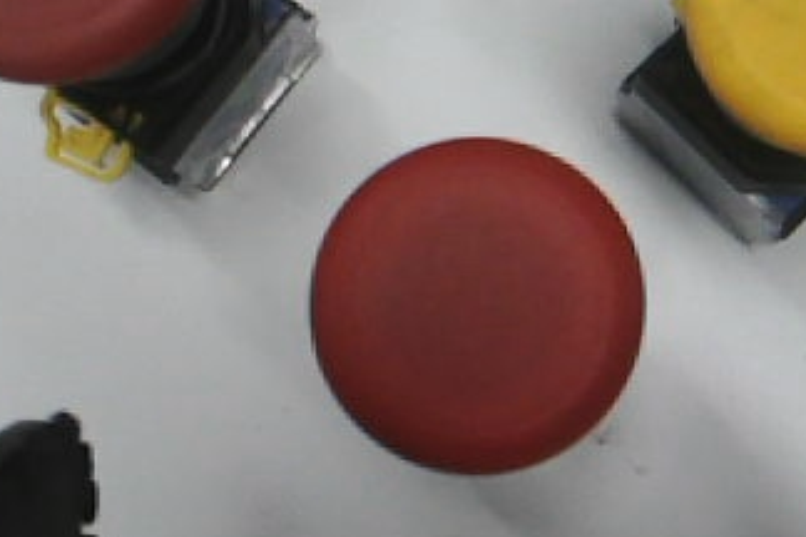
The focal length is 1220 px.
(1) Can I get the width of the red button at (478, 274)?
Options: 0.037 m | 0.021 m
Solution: 0.037 m
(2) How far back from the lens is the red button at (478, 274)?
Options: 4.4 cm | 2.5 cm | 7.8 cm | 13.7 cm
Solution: 13.7 cm
